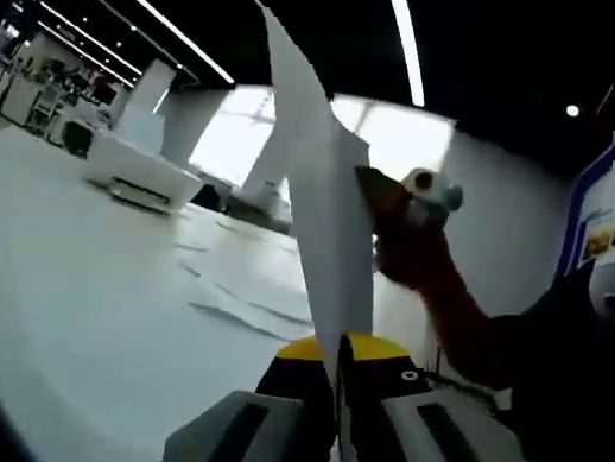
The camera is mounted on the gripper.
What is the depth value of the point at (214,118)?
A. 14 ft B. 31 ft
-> A
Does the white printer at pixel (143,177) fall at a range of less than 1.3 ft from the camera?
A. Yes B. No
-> B
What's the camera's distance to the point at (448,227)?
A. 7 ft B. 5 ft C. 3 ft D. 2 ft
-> A
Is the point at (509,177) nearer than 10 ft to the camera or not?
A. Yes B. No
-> A
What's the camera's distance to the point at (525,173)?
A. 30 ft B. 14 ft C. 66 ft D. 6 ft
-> D
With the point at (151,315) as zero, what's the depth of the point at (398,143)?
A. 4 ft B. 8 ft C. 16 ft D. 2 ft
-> B
